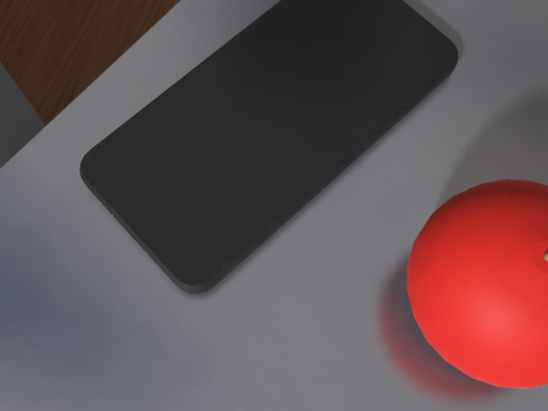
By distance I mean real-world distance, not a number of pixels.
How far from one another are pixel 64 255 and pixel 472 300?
0.147 meters

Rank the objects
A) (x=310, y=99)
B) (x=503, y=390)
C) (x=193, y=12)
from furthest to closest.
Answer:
(x=193, y=12)
(x=310, y=99)
(x=503, y=390)

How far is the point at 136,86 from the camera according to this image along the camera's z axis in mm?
271

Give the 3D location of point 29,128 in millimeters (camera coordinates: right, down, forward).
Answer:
(-152, -48, 410)

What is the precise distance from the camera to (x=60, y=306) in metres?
0.240

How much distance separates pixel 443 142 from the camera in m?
0.263

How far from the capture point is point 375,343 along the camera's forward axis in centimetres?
23.6

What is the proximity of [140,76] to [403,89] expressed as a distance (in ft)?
0.351

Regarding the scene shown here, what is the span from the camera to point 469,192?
0.208m

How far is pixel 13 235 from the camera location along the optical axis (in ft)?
0.818

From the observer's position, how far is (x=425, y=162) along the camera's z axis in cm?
26.0

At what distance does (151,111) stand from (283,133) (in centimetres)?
5.3

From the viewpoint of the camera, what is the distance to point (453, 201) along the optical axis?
0.208 meters

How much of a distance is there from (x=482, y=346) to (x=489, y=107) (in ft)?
0.380

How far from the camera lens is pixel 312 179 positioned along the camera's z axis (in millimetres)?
249

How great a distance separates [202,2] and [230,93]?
2.03 inches

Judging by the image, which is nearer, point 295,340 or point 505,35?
point 295,340

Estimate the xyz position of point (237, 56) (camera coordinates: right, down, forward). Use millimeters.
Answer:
(-15, -60, 267)

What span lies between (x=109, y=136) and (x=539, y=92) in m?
0.174

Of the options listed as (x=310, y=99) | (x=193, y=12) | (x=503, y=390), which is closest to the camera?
(x=503, y=390)

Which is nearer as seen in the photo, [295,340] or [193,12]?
[295,340]

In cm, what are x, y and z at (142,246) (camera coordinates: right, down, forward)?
(-4.8, 1.5, 24.1)
